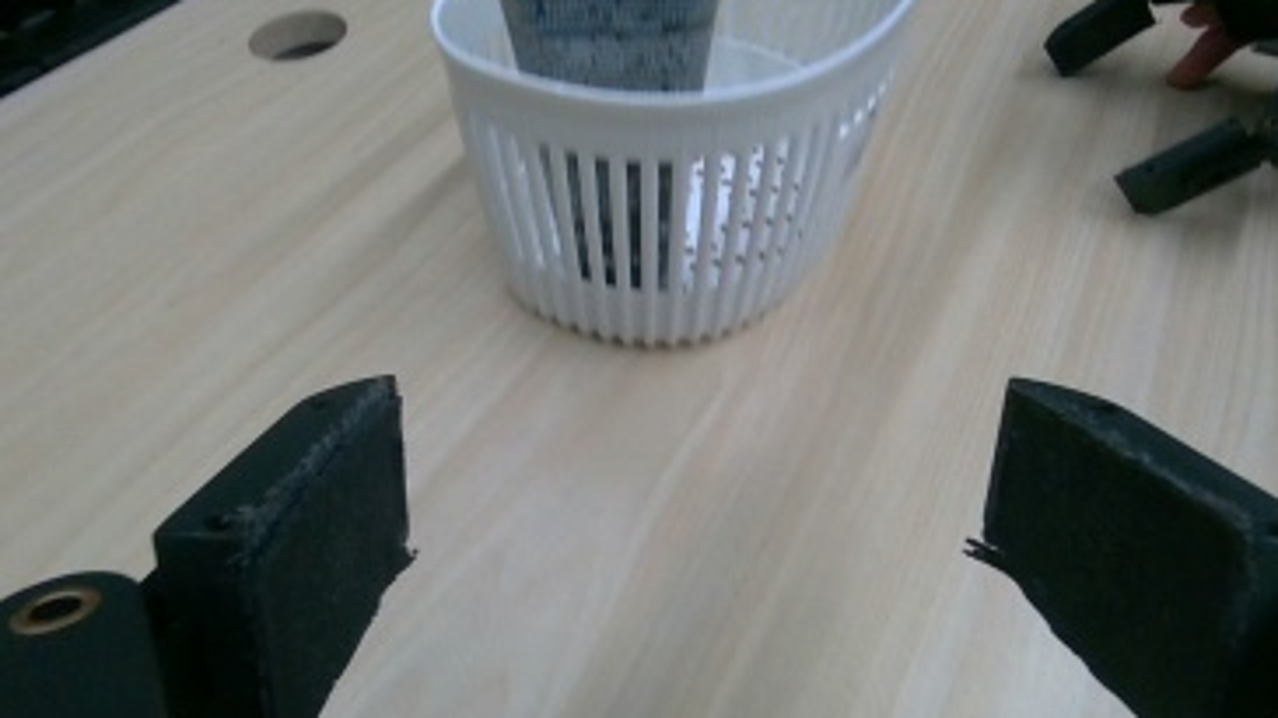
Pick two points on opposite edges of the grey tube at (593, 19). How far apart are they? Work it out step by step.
Actual size ~ 5.1 cm
Opposite edges: (505, 19), (716, 19)
Apparent size = 716 - 505 = 211 px
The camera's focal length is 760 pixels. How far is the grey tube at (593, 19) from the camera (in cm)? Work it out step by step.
Depth = focal length * actual size / apparent size = 760 * 5.1 / 211 = 18.4 cm
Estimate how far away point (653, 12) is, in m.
0.182
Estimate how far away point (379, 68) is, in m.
0.368
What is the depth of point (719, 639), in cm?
20.1
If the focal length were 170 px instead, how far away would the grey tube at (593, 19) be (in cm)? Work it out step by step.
Depth = focal length * actual size / apparent size = 170 * 5.1 / 211 = 4.1 cm
